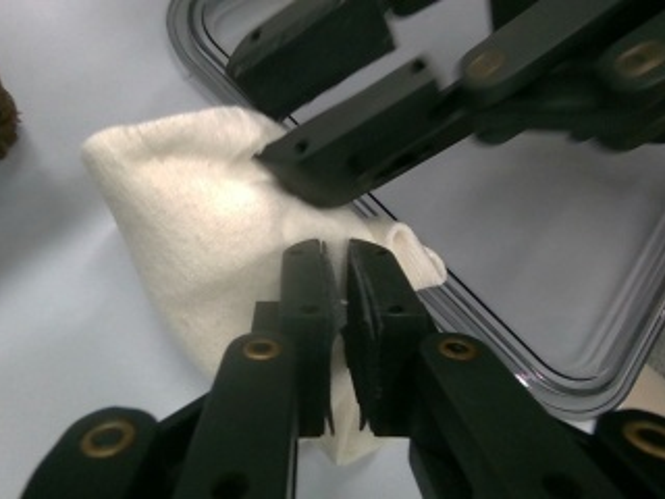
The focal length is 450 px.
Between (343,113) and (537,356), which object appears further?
(537,356)

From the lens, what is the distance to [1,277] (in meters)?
0.109

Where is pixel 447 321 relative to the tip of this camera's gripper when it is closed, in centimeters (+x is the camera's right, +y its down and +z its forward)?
(3.6, 1.4, 2.7)

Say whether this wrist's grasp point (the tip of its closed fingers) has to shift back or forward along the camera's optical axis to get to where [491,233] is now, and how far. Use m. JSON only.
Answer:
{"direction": "forward", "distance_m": 0.046}

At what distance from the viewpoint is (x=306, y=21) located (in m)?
0.104

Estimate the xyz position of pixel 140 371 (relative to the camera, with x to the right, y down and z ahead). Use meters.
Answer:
(-0.050, 0.032, 0.113)

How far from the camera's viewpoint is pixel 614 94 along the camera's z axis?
8.1cm

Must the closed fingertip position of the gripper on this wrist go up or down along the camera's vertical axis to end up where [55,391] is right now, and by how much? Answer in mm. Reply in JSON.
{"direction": "down", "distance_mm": 28}

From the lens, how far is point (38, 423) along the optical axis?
0.333ft

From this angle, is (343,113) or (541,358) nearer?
(343,113)

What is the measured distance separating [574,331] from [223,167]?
0.130m

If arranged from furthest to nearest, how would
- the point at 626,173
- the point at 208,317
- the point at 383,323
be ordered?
1. the point at 626,173
2. the point at 208,317
3. the point at 383,323

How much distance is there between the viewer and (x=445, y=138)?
0.329ft

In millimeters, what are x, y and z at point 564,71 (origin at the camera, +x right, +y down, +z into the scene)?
(42, -32, 85)

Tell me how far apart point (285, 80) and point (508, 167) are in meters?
0.100

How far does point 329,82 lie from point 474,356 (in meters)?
0.079

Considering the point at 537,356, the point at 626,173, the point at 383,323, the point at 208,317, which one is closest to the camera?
the point at 383,323

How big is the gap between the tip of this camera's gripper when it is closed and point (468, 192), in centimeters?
7.5

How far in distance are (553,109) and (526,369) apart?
8.6 centimetres

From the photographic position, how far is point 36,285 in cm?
11.1

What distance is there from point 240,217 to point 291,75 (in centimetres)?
4.4

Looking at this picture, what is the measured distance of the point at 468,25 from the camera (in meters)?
0.199

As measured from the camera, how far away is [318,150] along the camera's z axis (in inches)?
3.75

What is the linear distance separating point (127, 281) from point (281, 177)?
0.191ft

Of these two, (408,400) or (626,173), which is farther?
(626,173)

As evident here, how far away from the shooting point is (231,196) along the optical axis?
0.088 m

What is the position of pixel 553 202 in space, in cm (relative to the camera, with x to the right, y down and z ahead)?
(8.1, -1.7, 17.5)
